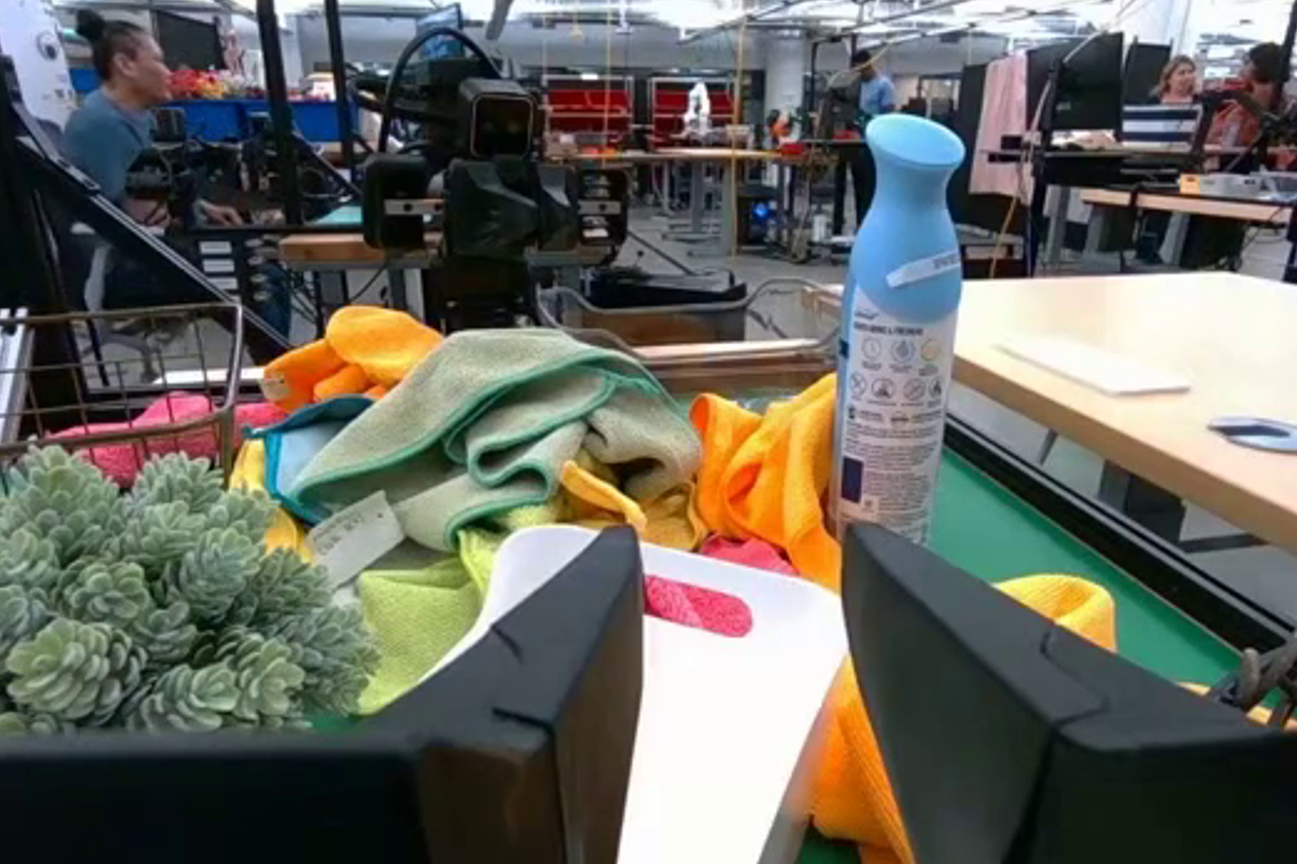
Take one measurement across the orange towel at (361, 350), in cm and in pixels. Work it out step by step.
Physical span: about 12.1 cm
Endpoints: (286, 410), (406, 316)
Span in the image = sqrt((406 - 286)^2 + (410 - 316)^2) = 152 px
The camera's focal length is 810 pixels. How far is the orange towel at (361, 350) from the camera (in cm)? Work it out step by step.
Depth = focal length * physical span / span in the image = 810 * 12.1 / 152 = 64.5 cm
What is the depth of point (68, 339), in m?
0.68
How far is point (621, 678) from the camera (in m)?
0.08
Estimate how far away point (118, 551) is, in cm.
21.7
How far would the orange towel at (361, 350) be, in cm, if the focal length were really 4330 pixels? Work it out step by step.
Depth = focal length * physical span / span in the image = 4330 * 12.1 / 152 = 344.7 cm
